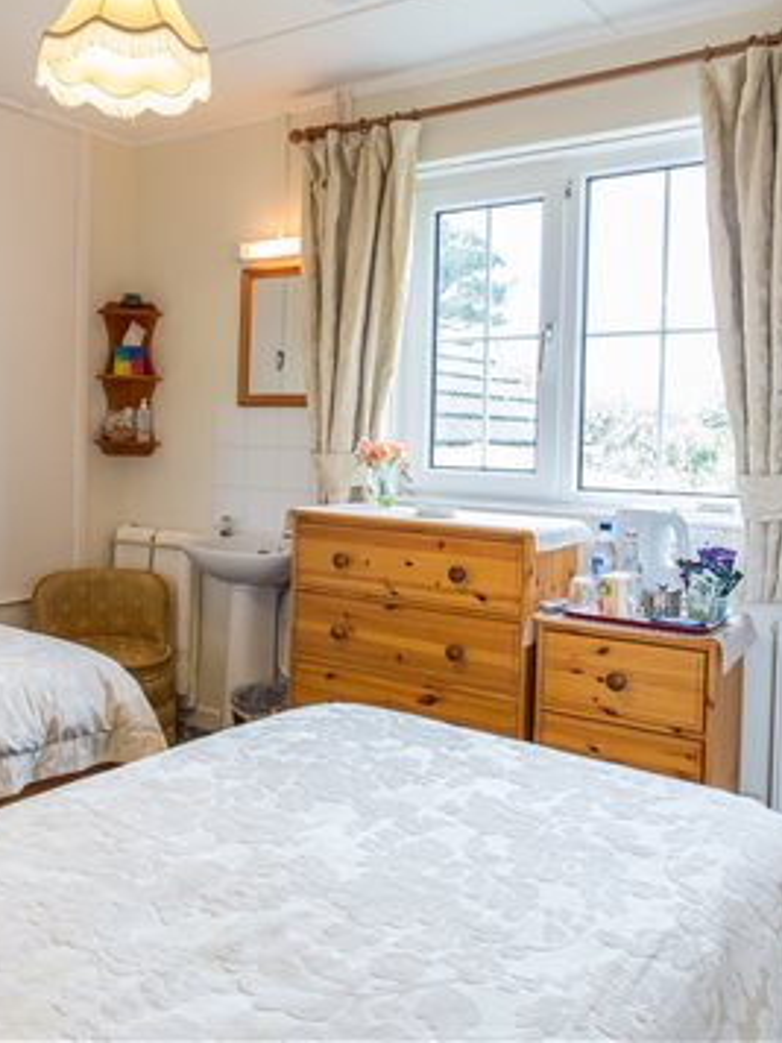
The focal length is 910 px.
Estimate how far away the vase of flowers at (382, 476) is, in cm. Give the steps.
Opposite edges: (383, 439), (383, 506)
Real span ≈ 23.3 cm
Span in pixels = 506 − 439 = 67 px
Distance from the camera = focal length × real span ÷ span in pixels = 910 × 23.3 ÷ 67 = 316.5 cm
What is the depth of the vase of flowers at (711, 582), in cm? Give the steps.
Opposite edges: (711, 545), (711, 627)
Real span ≈ 21.8 cm
Span in pixels = 627 − 545 = 82 px
Distance from the camera = focal length × real span ÷ span in pixels = 910 × 21.8 ÷ 82 = 241.9 cm
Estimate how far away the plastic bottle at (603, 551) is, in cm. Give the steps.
Opposite edges: (606, 519), (599, 576)
Real span ≈ 18.0 cm
Span in pixels = √((606 − 599)² + (576 − 519)²) = 57 px
Distance from the camera = focal length × real span ÷ span in pixels = 910 × 18.0 ÷ 57 = 287.4 cm
